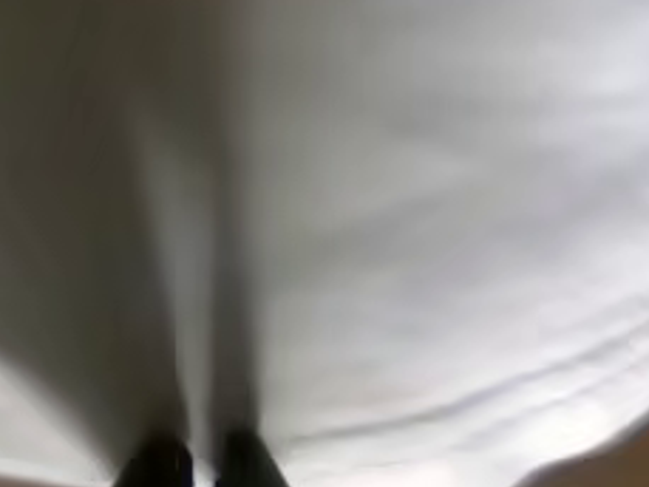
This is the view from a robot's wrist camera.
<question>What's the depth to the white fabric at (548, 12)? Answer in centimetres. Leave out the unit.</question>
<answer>7.8</answer>
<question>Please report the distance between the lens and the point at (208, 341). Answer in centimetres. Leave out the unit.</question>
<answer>9.8</answer>
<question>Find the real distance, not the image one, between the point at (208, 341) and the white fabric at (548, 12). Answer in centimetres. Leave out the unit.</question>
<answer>4.7</answer>
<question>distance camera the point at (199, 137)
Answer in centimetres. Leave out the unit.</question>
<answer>7.7</answer>
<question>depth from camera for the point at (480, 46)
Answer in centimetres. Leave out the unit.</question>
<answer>7.8</answer>
